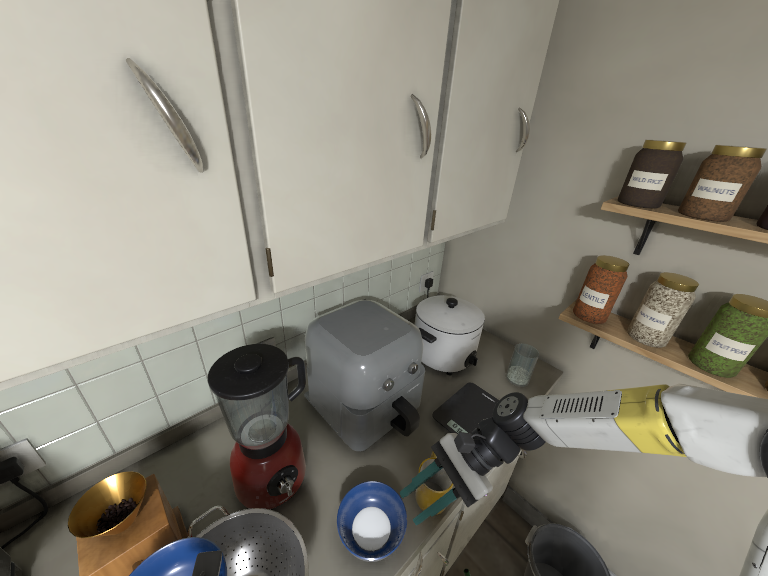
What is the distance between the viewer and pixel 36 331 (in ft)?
1.139

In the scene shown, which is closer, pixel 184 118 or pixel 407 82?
pixel 184 118

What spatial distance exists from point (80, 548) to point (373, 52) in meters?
0.937

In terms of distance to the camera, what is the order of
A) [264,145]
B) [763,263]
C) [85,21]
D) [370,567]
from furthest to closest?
[763,263]
[370,567]
[264,145]
[85,21]

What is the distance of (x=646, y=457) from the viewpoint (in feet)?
3.509

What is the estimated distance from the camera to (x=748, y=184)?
2.164 feet

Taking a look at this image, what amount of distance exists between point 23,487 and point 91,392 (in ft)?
0.705

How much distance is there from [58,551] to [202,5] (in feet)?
3.316

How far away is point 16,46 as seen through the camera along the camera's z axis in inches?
10.55

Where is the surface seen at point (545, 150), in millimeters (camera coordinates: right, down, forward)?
(524, -446, 1019)

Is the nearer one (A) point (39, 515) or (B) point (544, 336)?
(A) point (39, 515)

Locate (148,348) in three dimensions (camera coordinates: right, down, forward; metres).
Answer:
(-0.549, 0.141, 0.732)

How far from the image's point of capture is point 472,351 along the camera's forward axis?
44.40 inches

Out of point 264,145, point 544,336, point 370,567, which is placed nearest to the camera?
point 264,145

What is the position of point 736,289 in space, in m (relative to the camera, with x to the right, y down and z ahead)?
(0.893, 0.004, 0.796)

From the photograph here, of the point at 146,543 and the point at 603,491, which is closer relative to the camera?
the point at 146,543

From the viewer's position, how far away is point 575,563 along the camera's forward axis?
4.309 ft

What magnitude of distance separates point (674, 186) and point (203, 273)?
3.648 feet

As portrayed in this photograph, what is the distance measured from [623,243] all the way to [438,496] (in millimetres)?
876

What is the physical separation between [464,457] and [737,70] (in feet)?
3.347

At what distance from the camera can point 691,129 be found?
2.530ft

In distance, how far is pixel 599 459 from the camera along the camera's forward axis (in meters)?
1.194

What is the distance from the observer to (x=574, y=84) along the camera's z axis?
91.3 centimetres
